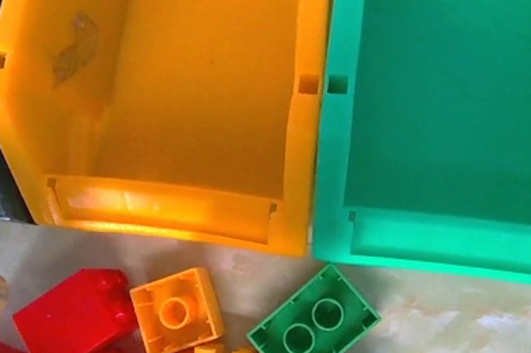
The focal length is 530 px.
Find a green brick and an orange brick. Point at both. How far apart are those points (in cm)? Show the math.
Green brick: at (327, 315), depth ≈ 22.6 cm
Orange brick: at (177, 311), depth ≈ 23.5 cm
Difference in the image plane ≈ 6.6 cm
Depth difference = 23.5 − 22.6 = 0.9 cm
Distance = √(difference in the image plane² + depth difference²) = √(6.6² + 0.9²) = 6.7 cm
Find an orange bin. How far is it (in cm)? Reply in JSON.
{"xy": [150, 98], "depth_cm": 26.4}
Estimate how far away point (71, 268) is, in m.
0.26
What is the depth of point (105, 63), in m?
0.26
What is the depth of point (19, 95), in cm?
19.7
